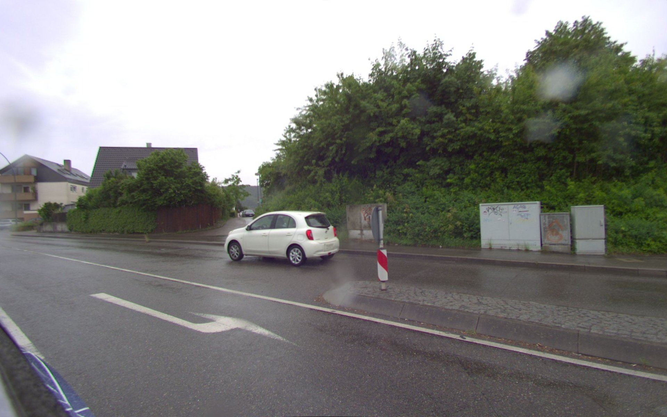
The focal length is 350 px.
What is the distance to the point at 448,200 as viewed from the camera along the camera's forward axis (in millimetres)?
14145

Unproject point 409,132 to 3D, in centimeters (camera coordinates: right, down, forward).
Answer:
(364, -323, 1552)

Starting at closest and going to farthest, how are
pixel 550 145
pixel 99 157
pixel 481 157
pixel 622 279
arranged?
pixel 622 279
pixel 550 145
pixel 481 157
pixel 99 157

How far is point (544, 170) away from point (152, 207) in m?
22.0

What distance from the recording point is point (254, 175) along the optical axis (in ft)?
93.9

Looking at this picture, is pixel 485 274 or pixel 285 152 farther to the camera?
pixel 285 152

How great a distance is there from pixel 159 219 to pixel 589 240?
2262cm

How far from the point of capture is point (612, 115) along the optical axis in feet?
41.7

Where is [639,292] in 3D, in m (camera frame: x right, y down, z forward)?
(9.32, 2.47, 10.38)

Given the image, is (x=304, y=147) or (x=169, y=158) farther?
(x=169, y=158)

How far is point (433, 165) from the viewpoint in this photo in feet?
50.3

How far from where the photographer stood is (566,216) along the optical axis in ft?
35.0

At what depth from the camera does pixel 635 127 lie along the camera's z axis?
12.3 meters

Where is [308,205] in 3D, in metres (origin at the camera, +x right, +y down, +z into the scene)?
(-1.11, -0.12, 19.38)

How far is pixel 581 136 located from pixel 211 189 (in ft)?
71.5

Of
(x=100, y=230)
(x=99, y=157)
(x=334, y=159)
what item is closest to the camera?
(x=334, y=159)

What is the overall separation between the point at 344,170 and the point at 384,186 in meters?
3.35

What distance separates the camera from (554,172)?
1414 cm

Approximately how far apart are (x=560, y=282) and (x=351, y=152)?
1128 cm

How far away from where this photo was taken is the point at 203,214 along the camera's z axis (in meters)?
24.0

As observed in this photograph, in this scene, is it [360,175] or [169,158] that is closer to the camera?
[360,175]

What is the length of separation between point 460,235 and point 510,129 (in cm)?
529

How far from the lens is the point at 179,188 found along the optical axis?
2237 centimetres
